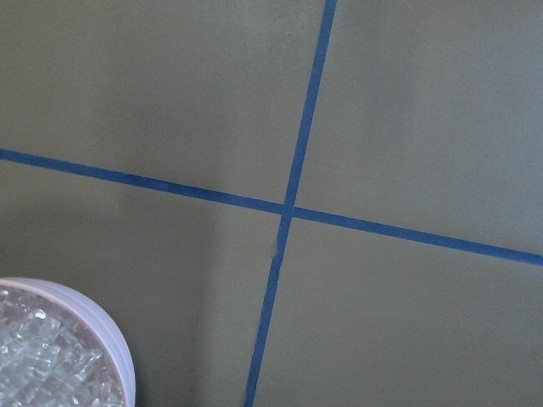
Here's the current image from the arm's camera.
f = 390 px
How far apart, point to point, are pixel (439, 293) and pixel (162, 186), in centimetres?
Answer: 28.5 centimetres
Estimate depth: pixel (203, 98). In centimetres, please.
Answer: 36.8 centimetres
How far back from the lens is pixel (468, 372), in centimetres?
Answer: 38.5 centimetres
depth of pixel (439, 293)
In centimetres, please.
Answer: 38.0 centimetres
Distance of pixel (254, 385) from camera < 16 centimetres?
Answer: No
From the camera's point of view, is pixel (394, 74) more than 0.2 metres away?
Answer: Yes
